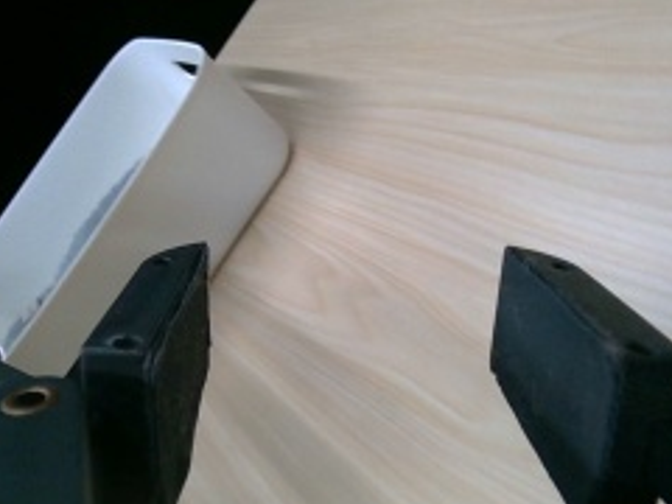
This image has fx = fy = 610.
- Does the gap between the lens and the white bin at <133, 189> exceed 75 centimeters?
(A) No
(B) Yes
- (A) No
- Is pixel <102, 203> located more distant from the camera compared to pixel <245, 295>?
(A) No
(B) Yes
- (B) Yes
- Need the closer of pixel <351, 102> and pixel <474, 102> to the camera.
(A) pixel <474, 102>
(B) pixel <351, 102>
- (A) pixel <474, 102>
- Distance of pixel <147, 477> from the lens?
(A) 2.2 centimeters
(B) 3.9 centimeters
(C) 1.3 centimeters
(D) 6.8 centimeters
- (D) 6.8 centimeters
- Which of the two, pixel <200, 502> or pixel <376, 7>, is further from the camera?
(A) pixel <200, 502>
(B) pixel <376, 7>
- (B) pixel <376, 7>
